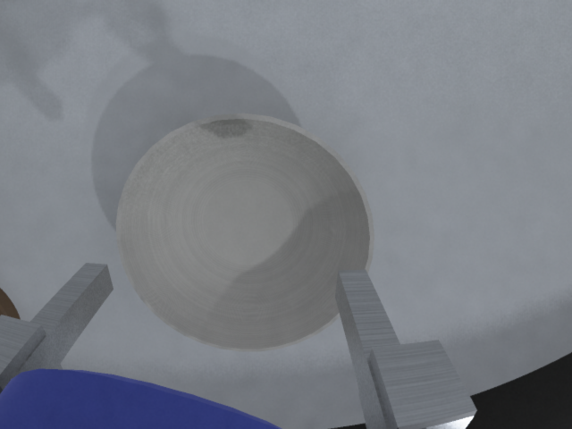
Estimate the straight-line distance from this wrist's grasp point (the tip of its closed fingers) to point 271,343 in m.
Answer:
0.107

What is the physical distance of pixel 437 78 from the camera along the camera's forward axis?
211mm

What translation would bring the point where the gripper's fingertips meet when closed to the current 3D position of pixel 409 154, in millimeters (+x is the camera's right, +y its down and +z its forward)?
(127, -76, 88)

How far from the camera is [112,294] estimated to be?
10.41 inches

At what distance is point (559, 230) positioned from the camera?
25.9 cm

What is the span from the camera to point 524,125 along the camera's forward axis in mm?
222

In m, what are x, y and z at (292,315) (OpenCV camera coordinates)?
(0.006, 0.077, 0.236)

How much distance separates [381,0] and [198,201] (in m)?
0.204

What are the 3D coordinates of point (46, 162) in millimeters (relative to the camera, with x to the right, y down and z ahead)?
(-207, -46, 220)

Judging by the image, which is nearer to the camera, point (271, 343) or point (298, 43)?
point (298, 43)

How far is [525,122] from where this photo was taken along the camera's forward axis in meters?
0.222

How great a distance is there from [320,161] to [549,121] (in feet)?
0.771

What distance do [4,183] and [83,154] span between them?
0.363ft

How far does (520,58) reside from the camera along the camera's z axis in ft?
0.665

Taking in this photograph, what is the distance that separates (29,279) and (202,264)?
208 mm

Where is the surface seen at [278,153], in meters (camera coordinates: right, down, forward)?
(-0.005, -0.041, 0.210)

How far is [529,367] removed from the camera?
332 mm

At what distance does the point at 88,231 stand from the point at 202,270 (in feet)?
0.361

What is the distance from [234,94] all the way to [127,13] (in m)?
0.109

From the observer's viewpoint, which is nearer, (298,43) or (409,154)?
(298,43)

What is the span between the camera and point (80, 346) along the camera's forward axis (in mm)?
289

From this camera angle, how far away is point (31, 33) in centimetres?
18.1

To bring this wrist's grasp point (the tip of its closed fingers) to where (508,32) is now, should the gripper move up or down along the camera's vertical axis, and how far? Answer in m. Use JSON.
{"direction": "up", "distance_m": 0.184}
